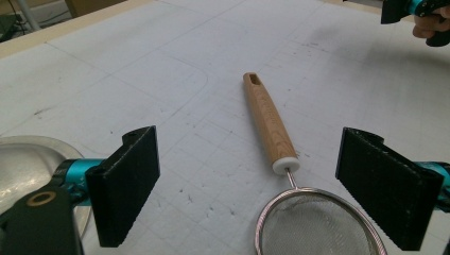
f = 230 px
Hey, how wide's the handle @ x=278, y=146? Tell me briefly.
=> Around 20 mm across.
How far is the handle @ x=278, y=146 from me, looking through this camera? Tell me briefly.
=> Around 170 mm.
